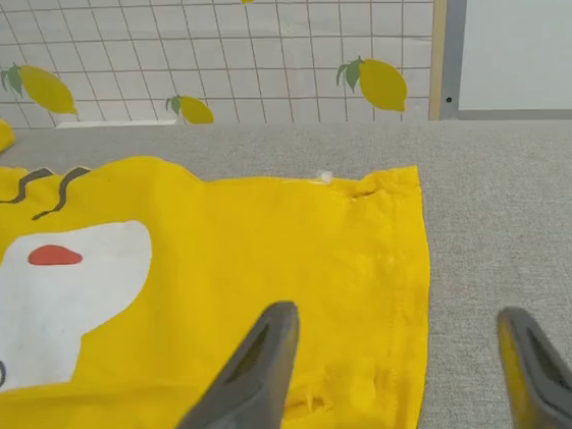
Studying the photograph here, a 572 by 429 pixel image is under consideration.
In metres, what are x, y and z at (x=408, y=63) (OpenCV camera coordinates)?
(0.205, -0.250, 0.850)

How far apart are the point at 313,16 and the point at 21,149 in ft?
1.81

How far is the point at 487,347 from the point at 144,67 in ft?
2.83

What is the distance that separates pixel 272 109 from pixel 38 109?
430 mm

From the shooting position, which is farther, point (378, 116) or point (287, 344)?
point (378, 116)

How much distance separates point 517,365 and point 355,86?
0.85m

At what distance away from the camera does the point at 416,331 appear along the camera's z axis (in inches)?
8.09

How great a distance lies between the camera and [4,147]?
0.42 metres

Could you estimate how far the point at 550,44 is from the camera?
95.9cm

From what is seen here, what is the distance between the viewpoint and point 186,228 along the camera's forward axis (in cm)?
28.2

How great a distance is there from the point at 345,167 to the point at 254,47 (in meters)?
0.60

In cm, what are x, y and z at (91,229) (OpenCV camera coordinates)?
(-10.2, 1.0, 29.3)

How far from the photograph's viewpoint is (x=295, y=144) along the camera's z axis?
15.23 inches

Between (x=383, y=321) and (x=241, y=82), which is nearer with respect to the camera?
(x=383, y=321)

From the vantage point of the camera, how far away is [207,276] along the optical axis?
25.4 cm

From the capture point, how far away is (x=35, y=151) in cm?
41.0

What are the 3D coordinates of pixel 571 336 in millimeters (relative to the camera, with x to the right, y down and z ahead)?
(123, 52, 196)

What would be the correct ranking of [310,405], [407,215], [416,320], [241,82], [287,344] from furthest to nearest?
[241,82], [407,215], [416,320], [310,405], [287,344]

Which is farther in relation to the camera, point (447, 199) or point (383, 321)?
point (447, 199)

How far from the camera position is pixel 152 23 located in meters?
0.90

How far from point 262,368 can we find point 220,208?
0.22 metres

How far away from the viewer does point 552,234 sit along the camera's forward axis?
0.25 meters

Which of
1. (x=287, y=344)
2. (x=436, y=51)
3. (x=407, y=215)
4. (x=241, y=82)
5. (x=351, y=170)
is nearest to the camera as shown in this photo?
(x=287, y=344)
